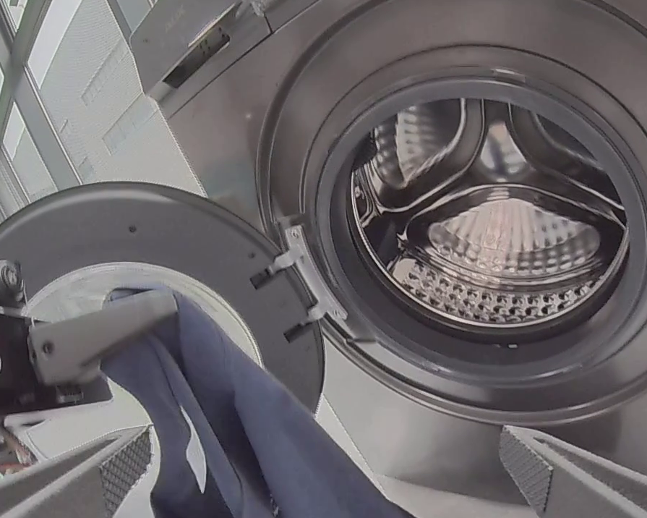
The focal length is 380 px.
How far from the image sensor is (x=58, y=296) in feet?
1.086

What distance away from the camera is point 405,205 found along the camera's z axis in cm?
66.8

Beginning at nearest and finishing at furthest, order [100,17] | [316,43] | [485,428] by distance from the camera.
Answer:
1. [316,43]
2. [485,428]
3. [100,17]

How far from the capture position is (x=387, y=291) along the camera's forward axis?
0.469 m

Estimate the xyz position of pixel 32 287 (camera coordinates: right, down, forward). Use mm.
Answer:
(-293, 32, 322)

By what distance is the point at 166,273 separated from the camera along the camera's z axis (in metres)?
0.369

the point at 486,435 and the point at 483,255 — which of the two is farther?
the point at 483,255

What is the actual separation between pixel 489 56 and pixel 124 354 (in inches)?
11.39

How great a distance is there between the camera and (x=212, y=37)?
12.68 inches

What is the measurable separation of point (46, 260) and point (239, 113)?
9.73 inches

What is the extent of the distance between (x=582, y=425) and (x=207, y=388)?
40.2cm

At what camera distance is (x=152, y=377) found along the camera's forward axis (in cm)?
16.2

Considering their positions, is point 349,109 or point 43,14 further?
point 43,14

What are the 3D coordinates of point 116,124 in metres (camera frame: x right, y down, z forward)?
(-1.073, -0.686, 1.724)

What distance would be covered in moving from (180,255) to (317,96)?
207 mm

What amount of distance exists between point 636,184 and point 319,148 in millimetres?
269

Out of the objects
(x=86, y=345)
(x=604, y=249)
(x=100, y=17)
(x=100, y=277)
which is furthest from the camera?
(x=100, y=17)

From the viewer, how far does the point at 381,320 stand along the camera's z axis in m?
0.435

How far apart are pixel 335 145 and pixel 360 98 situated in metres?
0.049

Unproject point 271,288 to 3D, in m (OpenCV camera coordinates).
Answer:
(-0.057, 0.032, 0.409)

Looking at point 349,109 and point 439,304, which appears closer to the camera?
point 349,109

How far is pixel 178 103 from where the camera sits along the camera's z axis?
40.3 centimetres

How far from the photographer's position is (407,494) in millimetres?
603
